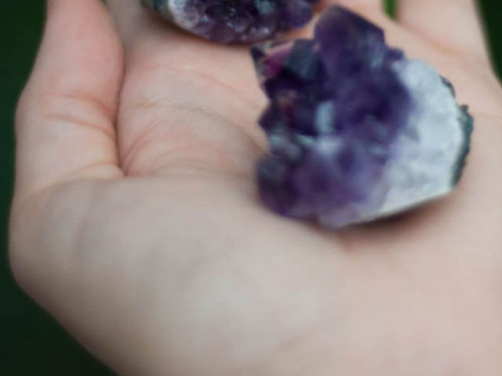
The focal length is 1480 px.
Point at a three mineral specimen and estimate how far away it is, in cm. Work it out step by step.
Pixel: (356, 125)
Edges: (253, 54), (453, 185)
Size in pixels = √((453 − 253)² + (185 − 54)²) = 239 px
True size ≈ 3.5 cm
Depth = focal length × true size ÷ size in pixels = 1480 × 3.5 ÷ 239 = 21.7 cm
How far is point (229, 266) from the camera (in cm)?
20.4
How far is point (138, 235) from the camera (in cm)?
20.8
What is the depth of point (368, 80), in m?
0.218
